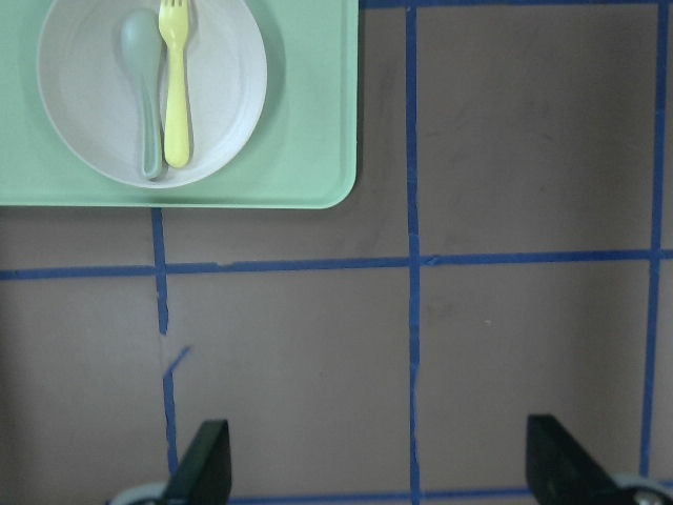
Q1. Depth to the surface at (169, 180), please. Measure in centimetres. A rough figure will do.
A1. Roughly 46 cm from the viewpoint.

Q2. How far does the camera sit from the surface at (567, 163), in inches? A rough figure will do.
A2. Maybe 18 in.

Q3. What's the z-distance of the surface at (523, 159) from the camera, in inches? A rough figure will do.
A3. That's 18 in.

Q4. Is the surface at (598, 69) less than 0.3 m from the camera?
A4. No

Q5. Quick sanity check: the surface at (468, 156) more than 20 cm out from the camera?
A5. Yes

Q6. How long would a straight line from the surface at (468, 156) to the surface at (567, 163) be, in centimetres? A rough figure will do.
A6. That's roughly 10 cm.

